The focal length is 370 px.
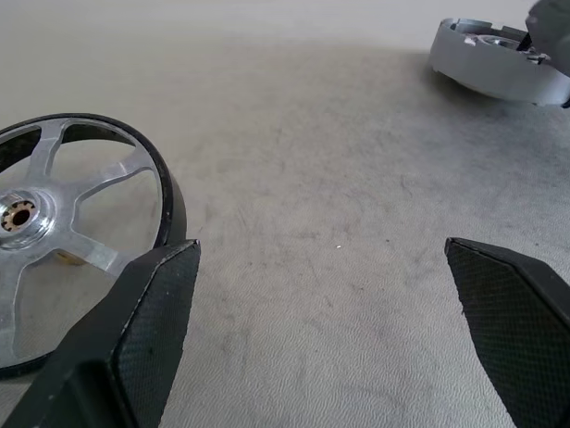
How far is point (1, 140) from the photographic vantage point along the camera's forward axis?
3.61 inches

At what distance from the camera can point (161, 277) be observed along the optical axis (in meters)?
0.069

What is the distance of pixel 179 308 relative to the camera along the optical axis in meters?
0.080

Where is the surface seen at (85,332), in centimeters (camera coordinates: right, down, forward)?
(-3.1, 1.8, 5.5)

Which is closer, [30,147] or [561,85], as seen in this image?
[30,147]

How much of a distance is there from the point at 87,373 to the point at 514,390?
0.241ft

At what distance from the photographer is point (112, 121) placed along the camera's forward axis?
3.55 inches

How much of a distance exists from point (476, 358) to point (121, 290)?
7.9cm

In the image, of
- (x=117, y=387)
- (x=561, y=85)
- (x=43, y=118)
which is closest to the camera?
(x=117, y=387)

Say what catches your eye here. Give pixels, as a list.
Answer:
- flat grey spoked rotor (52, 235)

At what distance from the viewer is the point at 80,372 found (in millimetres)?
50

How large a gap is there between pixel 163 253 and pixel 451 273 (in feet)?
0.260

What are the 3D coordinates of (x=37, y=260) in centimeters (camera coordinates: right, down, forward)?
(-4.7, 0.9, 6.7)

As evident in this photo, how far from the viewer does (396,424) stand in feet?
0.244

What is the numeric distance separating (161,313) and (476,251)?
6.9cm

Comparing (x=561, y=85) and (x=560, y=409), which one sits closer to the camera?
(x=560, y=409)

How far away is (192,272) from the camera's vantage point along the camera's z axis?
3.69 inches

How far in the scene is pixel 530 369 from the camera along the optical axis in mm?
62
